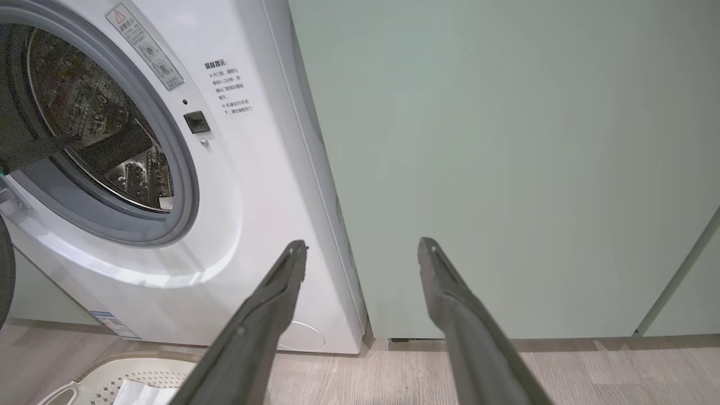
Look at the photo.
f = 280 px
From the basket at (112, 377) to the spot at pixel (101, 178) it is 14.4 inches.
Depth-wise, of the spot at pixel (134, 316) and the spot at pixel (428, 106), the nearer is the spot at pixel (428, 106).
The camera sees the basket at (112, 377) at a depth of 18.8 inches.
